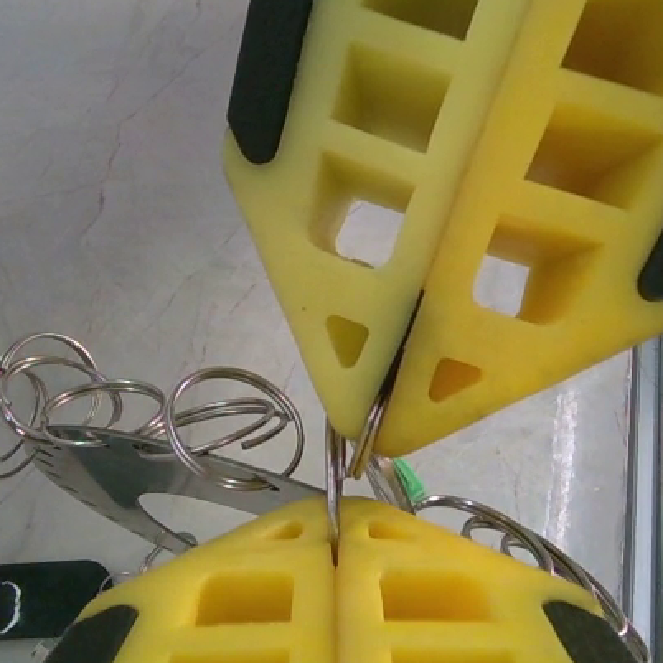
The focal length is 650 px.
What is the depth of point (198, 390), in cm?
24.6
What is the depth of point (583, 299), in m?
0.064
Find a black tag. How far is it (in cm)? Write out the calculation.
Position in the image: (25, 604)
Edges: (30, 562), (34, 638)
Size in pixels = √((34 - 30)² + (638 - 562)²) = 76 px
Real size ≈ 2.2 cm
Distance = focal length × real size / size in pixels = 650 × 2.2 / 76 = 18.8 cm
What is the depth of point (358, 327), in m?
0.073
